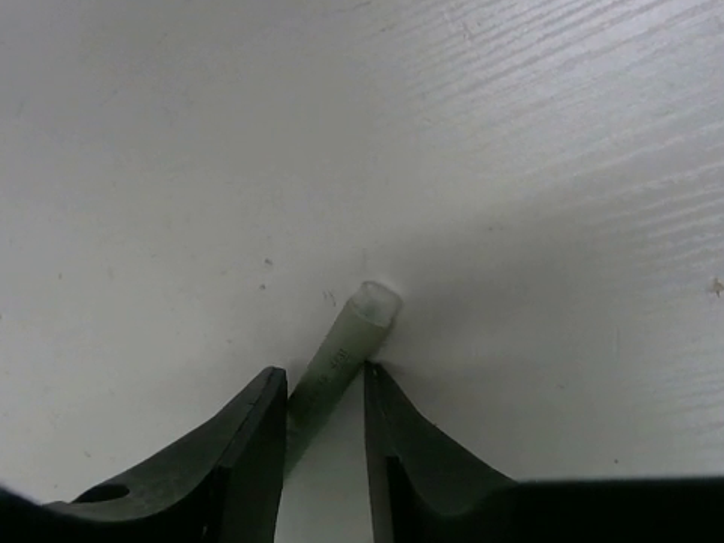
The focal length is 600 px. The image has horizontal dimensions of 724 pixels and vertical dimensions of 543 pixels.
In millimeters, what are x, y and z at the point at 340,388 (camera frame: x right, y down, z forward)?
(-6, 31, 153)

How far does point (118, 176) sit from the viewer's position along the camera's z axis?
6.39 inches

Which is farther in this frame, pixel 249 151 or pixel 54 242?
pixel 54 242

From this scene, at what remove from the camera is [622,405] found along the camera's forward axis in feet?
0.441

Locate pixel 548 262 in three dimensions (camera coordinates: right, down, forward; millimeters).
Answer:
(41, -2, 134)

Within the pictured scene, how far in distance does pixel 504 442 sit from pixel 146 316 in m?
0.104

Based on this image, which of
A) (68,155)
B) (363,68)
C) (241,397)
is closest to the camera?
(241,397)

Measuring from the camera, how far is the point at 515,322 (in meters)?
0.138

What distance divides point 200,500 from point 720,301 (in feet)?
0.364

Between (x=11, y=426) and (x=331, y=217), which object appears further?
(x=11, y=426)

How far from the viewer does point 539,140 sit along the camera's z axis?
0.129m

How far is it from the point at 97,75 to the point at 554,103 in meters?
0.116

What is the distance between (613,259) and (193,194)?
104 millimetres

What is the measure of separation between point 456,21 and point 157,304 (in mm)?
107

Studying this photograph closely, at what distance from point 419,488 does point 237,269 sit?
98mm

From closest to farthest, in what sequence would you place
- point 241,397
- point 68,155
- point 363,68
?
point 241,397 < point 363,68 < point 68,155

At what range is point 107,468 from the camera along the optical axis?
186 mm

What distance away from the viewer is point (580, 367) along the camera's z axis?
13.6cm

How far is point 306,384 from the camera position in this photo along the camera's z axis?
15.5 centimetres

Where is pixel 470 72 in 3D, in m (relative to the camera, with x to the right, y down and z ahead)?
(0.023, -0.043, 0.131)

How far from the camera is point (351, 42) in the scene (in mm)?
137

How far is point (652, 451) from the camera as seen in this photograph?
0.134 metres
